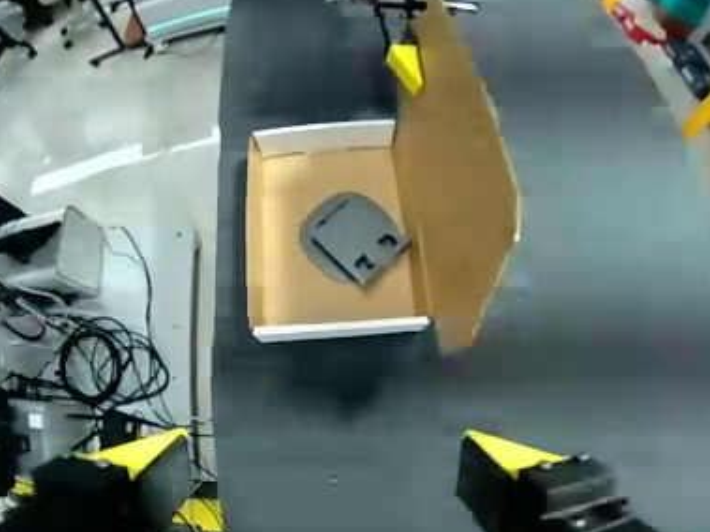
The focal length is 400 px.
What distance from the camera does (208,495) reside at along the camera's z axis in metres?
0.899

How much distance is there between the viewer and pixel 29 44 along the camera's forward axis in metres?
1.572

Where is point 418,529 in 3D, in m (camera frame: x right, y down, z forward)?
(0.062, 0.232, 0.290)

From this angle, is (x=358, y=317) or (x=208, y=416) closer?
(x=358, y=317)

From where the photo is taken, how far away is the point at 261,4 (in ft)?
1.632

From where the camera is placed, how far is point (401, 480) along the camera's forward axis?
304 mm

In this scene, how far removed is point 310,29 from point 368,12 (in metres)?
0.093

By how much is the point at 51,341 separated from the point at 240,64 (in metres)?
1.013

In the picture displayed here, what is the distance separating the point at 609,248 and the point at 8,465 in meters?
1.269

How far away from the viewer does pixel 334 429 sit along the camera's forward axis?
0.318 meters

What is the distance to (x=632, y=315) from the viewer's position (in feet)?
1.171

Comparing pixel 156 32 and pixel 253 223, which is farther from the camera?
pixel 156 32

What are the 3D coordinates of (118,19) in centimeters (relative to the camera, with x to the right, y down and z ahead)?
(-131.5, -146.7, 163.9)

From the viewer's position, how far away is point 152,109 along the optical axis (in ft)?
4.506

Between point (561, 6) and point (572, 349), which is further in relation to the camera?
point (561, 6)

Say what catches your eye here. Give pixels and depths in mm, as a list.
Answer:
- tray (291, 248): 367 mm

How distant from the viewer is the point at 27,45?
61.75 inches

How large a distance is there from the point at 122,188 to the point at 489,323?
1372 mm
